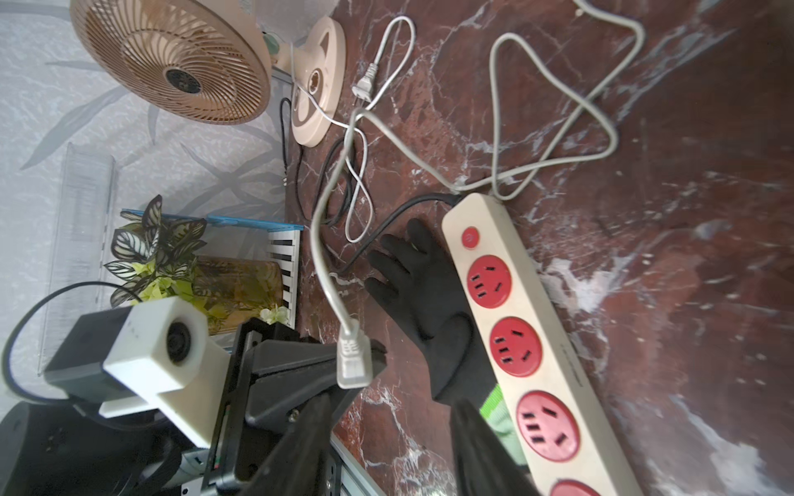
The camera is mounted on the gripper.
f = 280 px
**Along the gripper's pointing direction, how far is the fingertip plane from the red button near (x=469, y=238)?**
About 14.1 cm

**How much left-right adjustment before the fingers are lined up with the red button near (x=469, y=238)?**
Right: 6.4 cm

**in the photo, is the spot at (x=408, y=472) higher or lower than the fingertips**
Lower

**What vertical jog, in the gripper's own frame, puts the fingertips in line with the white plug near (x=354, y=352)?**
Down: 2.0 cm

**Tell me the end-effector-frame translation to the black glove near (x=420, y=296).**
Right: 3.1 cm / down: 7.8 cm / forward: 17.1 cm

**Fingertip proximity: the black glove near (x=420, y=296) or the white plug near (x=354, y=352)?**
The white plug

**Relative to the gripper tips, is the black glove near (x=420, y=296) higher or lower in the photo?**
Higher

